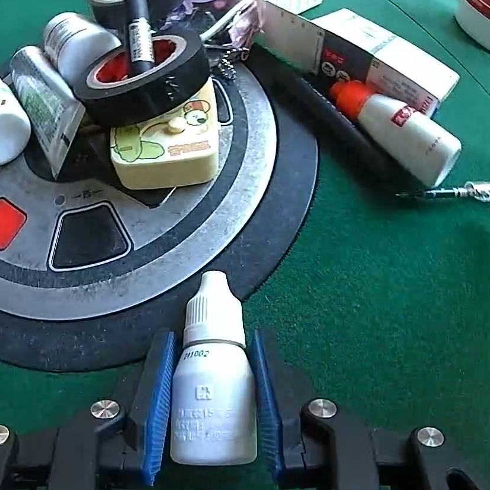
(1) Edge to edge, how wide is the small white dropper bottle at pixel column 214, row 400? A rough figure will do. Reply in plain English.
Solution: To fit around the small white dropper bottle at pixel column 214, row 400, the fingers should spread 0.02 metres.
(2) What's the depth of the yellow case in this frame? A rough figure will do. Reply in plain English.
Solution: The yellow case appears at a camera distance of 0.15 metres.
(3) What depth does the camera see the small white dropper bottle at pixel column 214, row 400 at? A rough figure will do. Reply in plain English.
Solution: The small white dropper bottle at pixel column 214, row 400 sits 0.10 metres from the camera.
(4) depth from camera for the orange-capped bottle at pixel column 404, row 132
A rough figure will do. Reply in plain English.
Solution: The camera's distance to the orange-capped bottle at pixel column 404, row 132 comes out to 0.14 metres.
